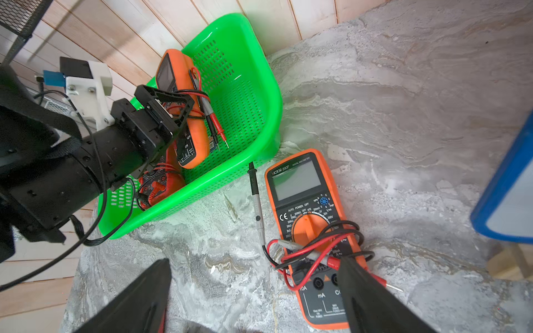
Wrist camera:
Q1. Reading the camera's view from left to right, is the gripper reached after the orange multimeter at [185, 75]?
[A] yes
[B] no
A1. A

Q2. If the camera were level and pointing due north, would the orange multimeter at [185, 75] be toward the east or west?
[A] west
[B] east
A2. A

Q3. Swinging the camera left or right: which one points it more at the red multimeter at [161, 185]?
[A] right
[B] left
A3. B

